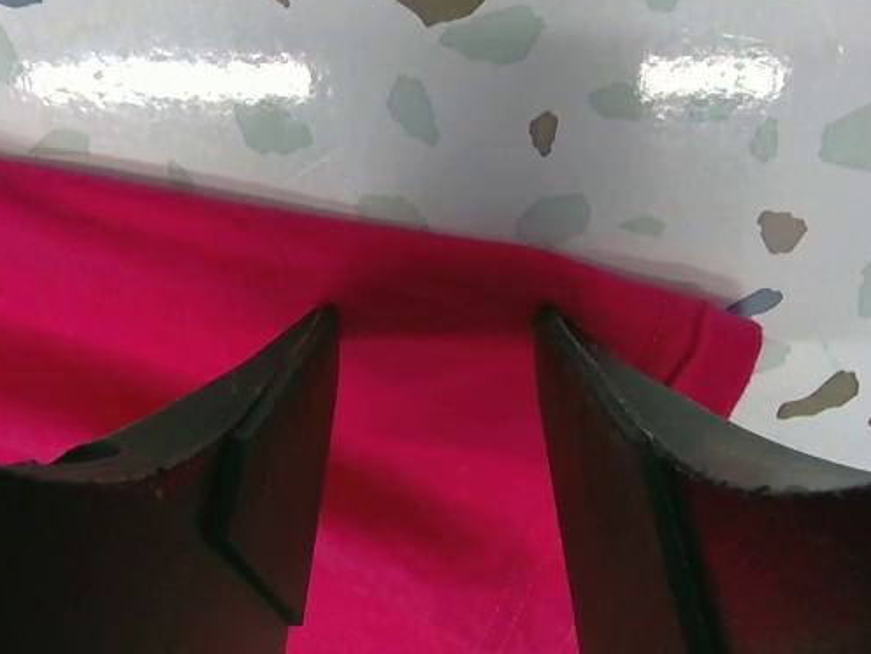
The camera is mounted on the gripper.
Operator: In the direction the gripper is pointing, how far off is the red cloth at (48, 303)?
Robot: 0.007 m
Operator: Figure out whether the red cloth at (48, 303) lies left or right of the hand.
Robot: left
